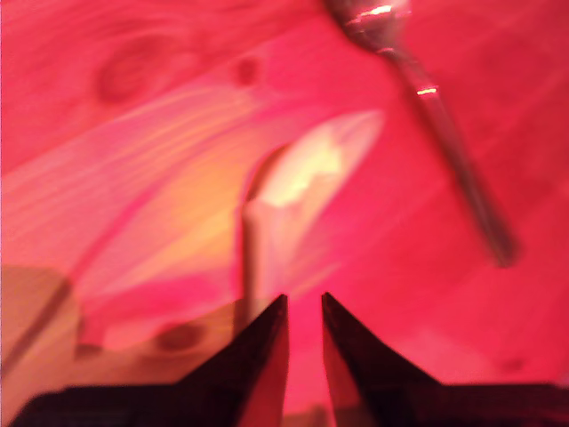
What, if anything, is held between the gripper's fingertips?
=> Nothing
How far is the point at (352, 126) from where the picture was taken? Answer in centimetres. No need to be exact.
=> 18
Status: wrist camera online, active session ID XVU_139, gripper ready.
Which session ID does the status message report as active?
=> The active session ID is XVU_139.
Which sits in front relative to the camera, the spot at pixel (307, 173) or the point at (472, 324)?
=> spot at pixel (307, 173)
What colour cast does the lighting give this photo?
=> The lighting gives the scene a strong red-pink cast.
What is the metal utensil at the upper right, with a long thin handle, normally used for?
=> It is normally used for eating or serving food.
